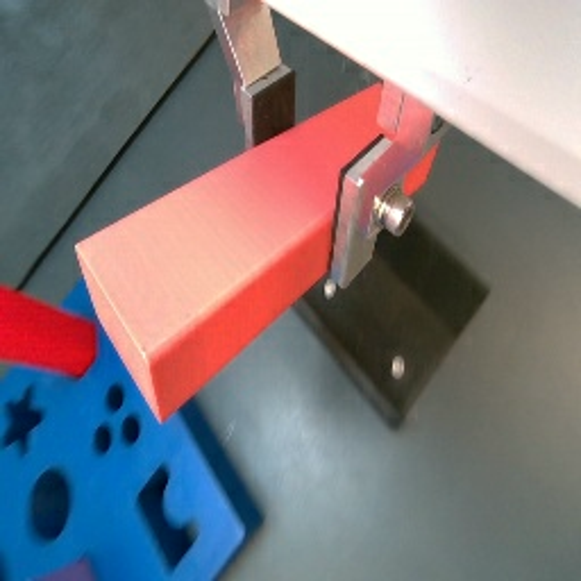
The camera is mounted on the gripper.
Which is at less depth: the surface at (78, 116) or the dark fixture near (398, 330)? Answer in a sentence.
Looking at the surface at (78, 116) and the dark fixture near (398, 330), the camera sits closer to the dark fixture near (398, 330).
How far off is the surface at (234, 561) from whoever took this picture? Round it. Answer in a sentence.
The estimated depth of the surface at (234, 561) from the camera is 0.29 meters.
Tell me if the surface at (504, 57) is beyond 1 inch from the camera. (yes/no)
yes
